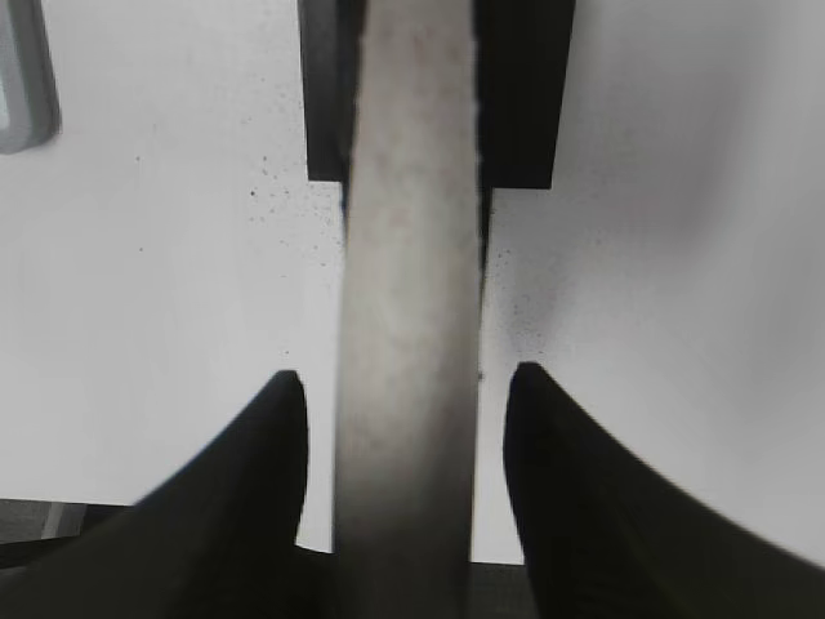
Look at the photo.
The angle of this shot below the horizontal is 59°.
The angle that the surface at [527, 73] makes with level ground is 3°.
